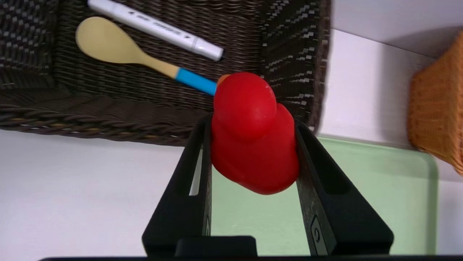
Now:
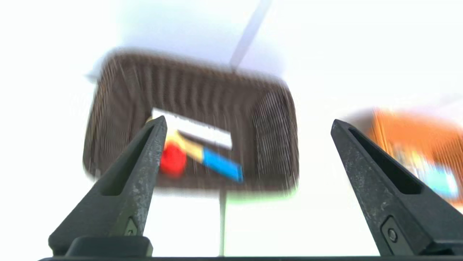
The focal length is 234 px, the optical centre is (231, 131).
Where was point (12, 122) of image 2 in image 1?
out of view
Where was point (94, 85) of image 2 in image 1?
out of view
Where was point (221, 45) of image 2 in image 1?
out of view
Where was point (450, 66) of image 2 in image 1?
out of view
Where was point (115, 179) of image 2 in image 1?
on the gripper
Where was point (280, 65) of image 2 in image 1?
out of view
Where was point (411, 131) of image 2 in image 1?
out of view
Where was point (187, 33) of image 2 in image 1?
out of view
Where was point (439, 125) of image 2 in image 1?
out of view
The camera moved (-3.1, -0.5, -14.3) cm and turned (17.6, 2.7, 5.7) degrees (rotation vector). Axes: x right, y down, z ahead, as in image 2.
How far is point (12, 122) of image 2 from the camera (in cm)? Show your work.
Match in image 1: out of view, so can't triangulate
Estimated depth: about 36.3 cm
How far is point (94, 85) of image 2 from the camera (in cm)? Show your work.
Match in image 1: out of view, so can't triangulate
Estimated depth: about 42.4 cm
